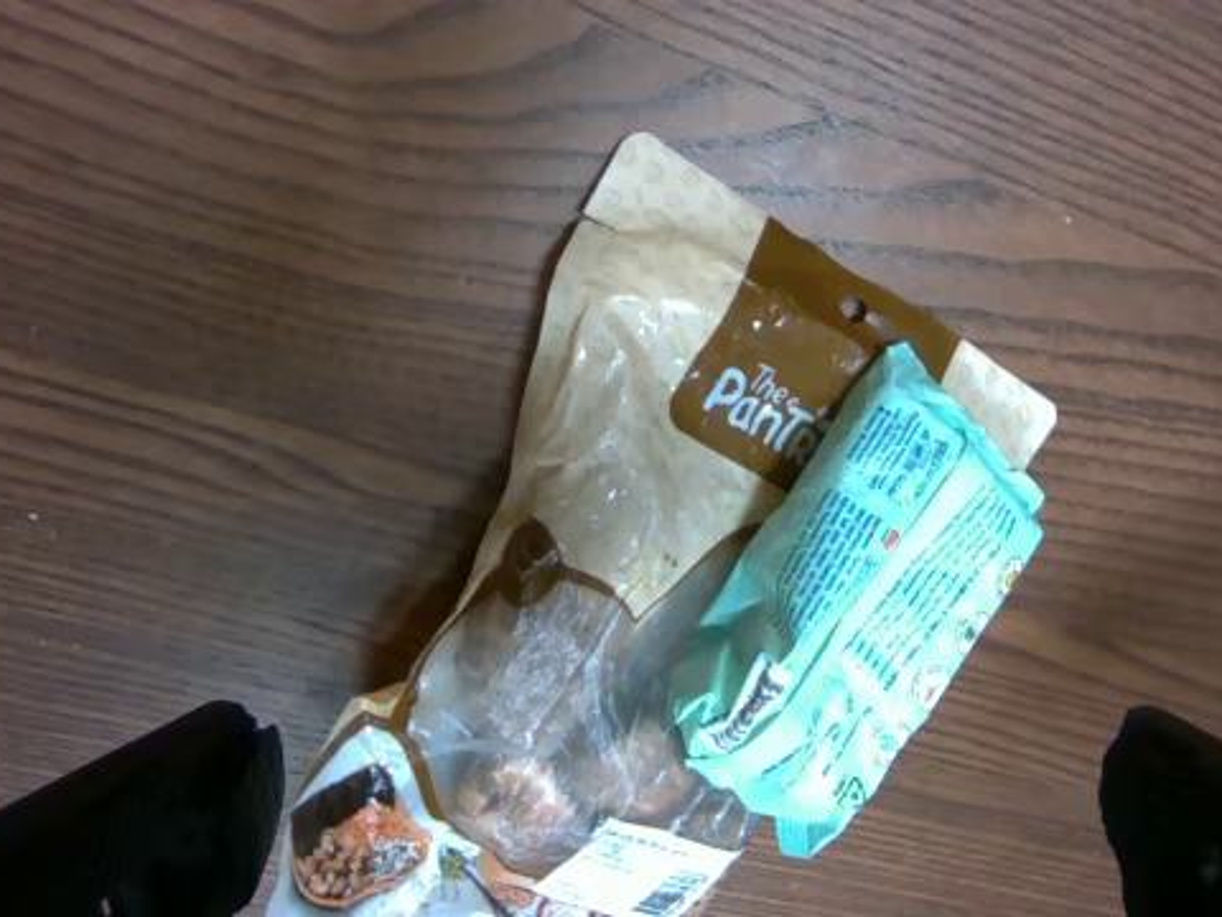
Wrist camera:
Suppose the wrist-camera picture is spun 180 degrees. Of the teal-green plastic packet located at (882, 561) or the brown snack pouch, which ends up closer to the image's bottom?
The brown snack pouch
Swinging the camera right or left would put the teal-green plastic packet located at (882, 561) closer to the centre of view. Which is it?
Right
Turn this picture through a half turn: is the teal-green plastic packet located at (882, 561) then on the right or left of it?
Left
